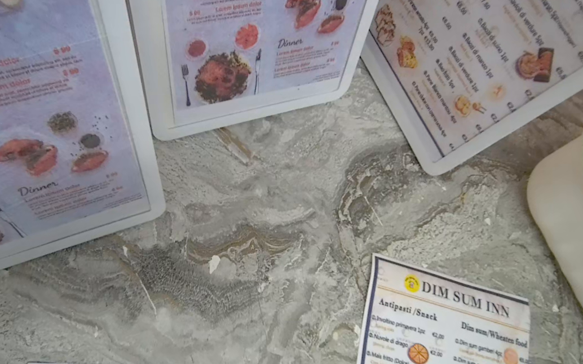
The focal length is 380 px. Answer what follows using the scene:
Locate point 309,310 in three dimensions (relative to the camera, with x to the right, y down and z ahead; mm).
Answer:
(12, 88, 269)

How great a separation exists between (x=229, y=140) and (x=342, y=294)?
0.462ft

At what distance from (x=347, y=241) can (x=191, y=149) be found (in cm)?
13.6

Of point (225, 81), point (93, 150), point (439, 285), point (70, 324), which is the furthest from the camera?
point (439, 285)

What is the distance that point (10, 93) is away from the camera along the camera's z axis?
152 mm

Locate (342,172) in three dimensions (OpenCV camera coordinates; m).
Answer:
(0.040, -0.006, 0.317)

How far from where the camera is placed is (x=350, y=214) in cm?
30.6

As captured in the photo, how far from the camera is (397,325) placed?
28.2cm

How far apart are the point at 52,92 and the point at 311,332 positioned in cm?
20.8

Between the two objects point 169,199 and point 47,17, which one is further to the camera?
point 169,199

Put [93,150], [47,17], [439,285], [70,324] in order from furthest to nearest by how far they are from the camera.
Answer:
[439,285]
[70,324]
[93,150]
[47,17]

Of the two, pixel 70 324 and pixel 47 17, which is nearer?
pixel 47 17

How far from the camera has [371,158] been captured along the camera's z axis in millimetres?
329

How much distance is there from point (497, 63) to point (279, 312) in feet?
0.727

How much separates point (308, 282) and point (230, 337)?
0.223 ft

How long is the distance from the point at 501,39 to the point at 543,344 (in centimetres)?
22.3

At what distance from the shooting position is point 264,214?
28.5 cm

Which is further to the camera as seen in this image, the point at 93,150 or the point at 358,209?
the point at 358,209

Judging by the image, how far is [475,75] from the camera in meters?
0.298

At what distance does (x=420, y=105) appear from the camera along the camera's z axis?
0.332 metres

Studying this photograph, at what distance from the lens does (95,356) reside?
0.725 feet

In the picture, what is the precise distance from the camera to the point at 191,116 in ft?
0.905

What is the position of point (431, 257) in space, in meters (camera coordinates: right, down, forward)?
(0.111, 0.058, 0.312)
